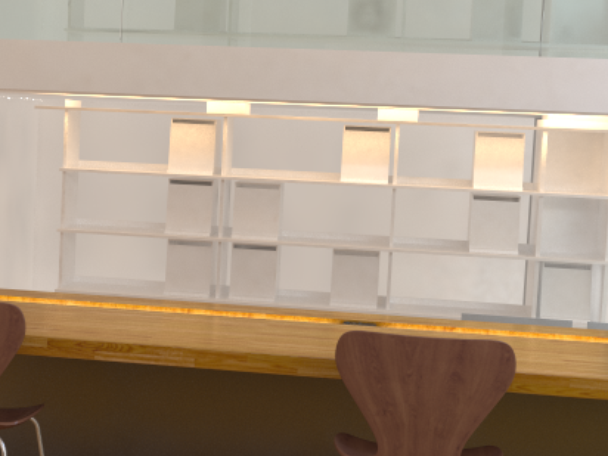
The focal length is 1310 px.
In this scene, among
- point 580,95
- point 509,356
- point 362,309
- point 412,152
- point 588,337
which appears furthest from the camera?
point 412,152

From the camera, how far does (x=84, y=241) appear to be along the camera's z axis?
36.8ft

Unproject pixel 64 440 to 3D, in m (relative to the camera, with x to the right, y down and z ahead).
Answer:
(-0.72, 0.64, 3.89)

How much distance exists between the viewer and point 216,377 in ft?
12.6

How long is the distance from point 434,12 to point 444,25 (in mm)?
72

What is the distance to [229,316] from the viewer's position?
11.9ft

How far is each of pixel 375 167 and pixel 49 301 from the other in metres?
3.40

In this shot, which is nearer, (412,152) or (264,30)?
(264,30)

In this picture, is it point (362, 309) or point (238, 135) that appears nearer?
point (362, 309)

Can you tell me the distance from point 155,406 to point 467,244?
3.53 metres

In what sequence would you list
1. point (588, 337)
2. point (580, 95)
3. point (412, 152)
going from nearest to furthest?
1. point (588, 337)
2. point (580, 95)
3. point (412, 152)

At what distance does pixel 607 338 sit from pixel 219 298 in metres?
3.57

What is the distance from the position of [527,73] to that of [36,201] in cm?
653

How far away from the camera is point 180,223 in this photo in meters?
7.02

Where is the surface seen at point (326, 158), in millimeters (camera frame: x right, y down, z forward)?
(184, -581, 11022)

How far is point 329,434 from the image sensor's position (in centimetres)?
384

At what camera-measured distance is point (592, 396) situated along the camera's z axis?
3.05m

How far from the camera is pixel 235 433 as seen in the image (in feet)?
12.7

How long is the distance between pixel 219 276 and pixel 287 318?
3311 millimetres

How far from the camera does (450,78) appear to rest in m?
5.61

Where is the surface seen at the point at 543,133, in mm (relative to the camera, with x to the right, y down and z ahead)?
(1201, -479, 6788)

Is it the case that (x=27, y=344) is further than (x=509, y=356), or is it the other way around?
(x=27, y=344)

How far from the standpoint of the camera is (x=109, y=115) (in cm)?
1112
